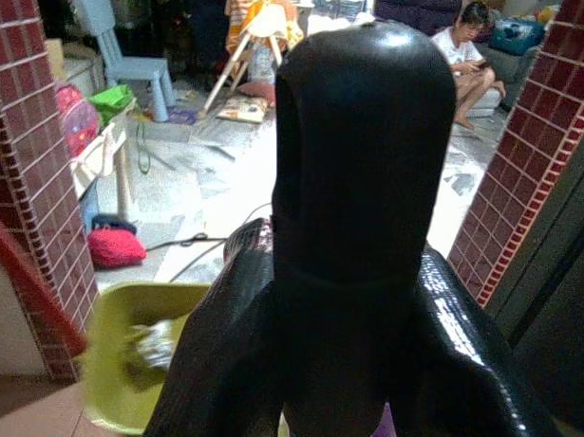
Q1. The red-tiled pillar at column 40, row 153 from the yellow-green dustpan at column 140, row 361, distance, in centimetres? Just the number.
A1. 38.0

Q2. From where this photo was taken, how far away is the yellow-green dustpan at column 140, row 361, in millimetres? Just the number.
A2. 588

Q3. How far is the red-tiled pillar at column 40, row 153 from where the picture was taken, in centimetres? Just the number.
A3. 63.7

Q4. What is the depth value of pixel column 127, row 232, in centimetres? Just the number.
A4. 120.5

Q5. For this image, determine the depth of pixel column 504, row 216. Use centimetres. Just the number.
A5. 77.4

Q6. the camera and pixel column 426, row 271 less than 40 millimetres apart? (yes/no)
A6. no

